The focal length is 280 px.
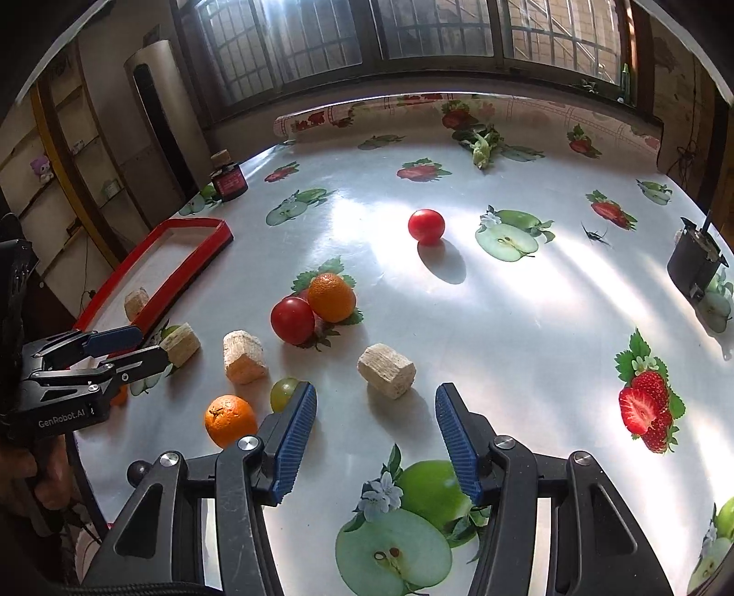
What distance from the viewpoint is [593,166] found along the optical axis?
1.079 ft

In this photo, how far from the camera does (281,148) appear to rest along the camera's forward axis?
0.57 m

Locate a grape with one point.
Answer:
(284, 393)

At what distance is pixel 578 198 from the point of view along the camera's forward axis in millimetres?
267

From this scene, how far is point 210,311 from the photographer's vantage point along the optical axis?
0.798ft

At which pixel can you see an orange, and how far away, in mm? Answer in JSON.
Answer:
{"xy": [330, 297], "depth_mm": 187}

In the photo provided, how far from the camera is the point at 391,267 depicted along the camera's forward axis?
0.23 m

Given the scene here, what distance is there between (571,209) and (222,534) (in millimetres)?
381

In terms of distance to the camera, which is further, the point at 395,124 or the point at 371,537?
the point at 395,124

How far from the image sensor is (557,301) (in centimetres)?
18.3

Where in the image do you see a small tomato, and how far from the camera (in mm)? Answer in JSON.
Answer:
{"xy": [426, 226], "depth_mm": 227}

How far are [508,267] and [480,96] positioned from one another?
1.330 feet

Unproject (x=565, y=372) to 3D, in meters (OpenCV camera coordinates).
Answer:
(0.122, 0.036, 0.148)

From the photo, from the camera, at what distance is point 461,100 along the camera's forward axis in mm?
428

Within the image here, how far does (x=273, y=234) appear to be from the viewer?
309 millimetres

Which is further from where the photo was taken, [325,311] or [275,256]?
[275,256]

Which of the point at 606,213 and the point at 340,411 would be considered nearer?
the point at 340,411

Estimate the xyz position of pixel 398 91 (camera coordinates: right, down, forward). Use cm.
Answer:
(11.5, -107.1, 102.9)

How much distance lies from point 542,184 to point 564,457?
0.33 meters

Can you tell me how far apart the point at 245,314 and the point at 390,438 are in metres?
0.16
